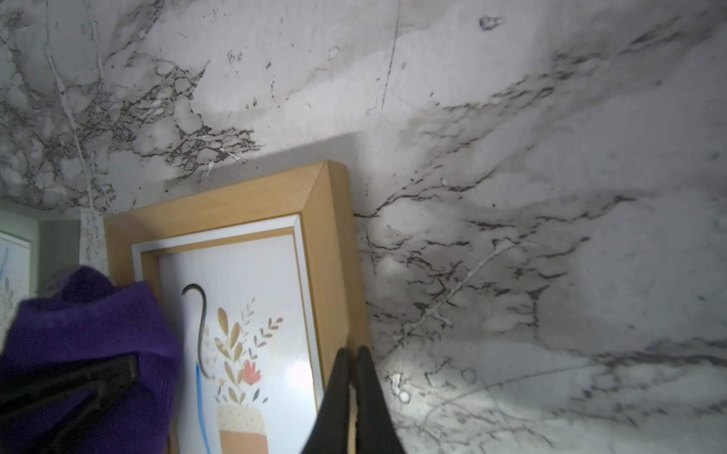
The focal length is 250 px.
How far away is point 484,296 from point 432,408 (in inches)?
1.75

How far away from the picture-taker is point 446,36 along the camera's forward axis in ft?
0.281

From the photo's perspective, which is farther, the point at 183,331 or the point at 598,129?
the point at 183,331

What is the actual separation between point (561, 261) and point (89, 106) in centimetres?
24.4

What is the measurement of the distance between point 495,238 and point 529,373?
0.043 meters

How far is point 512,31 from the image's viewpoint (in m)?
0.079

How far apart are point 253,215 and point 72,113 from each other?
15.1cm

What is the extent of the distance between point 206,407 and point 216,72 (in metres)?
0.156

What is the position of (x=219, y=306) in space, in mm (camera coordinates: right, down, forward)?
(-67, 39, 126)

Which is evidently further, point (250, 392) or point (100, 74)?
point (100, 74)

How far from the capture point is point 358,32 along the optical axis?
0.313ft

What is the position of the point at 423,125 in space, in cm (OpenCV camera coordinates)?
(2.4, -3.2, 9.0)

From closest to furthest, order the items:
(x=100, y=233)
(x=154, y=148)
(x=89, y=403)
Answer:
1. (x=89, y=403)
2. (x=154, y=148)
3. (x=100, y=233)

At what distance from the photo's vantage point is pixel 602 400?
7.8cm

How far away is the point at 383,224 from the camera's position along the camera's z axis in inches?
3.82

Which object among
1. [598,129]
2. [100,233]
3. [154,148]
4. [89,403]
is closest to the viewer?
[598,129]

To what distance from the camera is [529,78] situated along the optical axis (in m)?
0.079

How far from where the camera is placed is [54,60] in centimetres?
15.9

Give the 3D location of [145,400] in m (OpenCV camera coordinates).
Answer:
(-0.100, 0.080, 0.122)

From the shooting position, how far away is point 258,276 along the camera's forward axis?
115mm

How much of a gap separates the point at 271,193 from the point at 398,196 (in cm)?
5.1

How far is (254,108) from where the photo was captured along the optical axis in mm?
113
